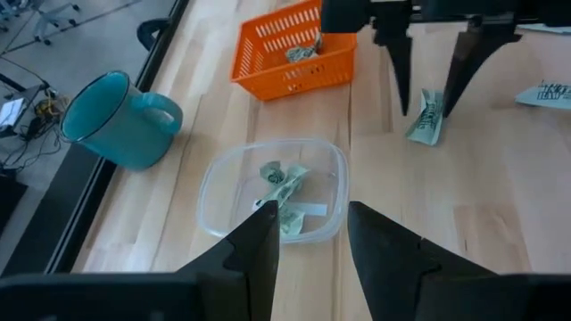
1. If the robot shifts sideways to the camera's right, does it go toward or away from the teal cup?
away from
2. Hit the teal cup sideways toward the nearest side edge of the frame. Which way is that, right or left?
left
